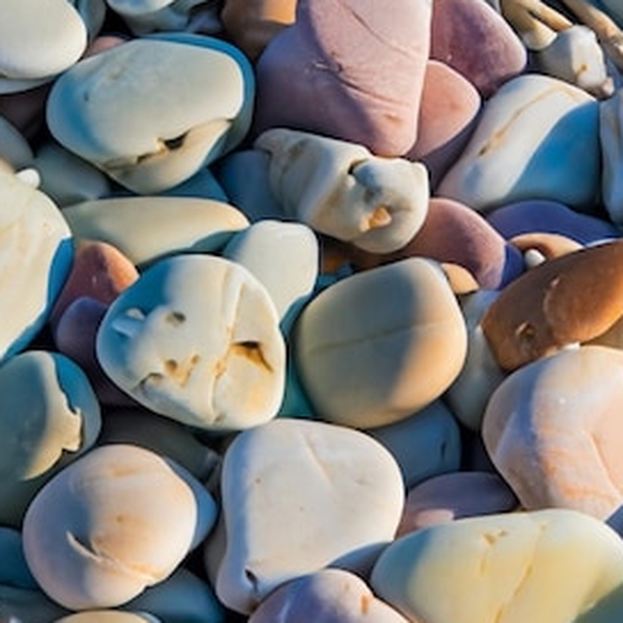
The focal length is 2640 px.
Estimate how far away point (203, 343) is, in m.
0.517
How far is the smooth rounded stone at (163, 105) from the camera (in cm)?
56.8
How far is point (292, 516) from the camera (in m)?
0.505
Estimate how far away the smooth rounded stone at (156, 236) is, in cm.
55.7
